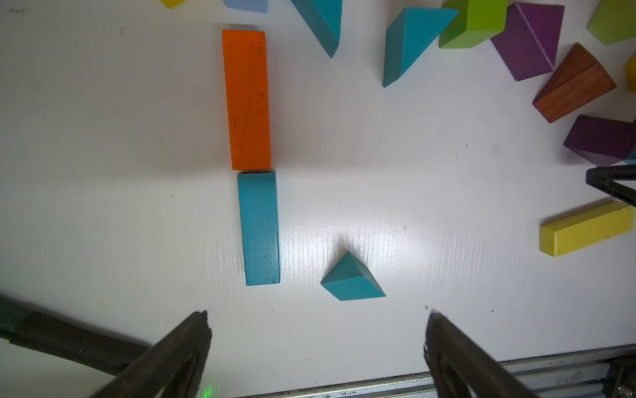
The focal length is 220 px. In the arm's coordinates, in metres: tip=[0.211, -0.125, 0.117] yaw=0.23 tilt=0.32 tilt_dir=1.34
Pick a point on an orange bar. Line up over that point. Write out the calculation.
Orange bar: pixel (247, 100)
Going straight down, the gripper lands at: (299, 235)
Error right in the image ≈ -0.036 m
Error up in the image ≈ 0.103 m
Image right, in the arm's axes = (cos(yaw), sin(yaw)) = (cos(0.23), sin(0.23)) = (0.974, 0.228)
Image up, in the arm's axes = (-sin(yaw), cos(yaw)) = (-0.228, 0.974)
Move = error right × image right + error up × image up = -0.036 × (0.974, 0.228) + 0.103 × (-0.228, 0.974) = (-0.059, 0.092) m
Target = tip + move = (0.211, -0.125) + (-0.059, 0.092) = (0.152, -0.033) m
Distance to move = √((-0.059)² + 0.092²) = 0.109 m
Lined up already (within 0.02 m)? 0.109 ≥ 0.02, so no
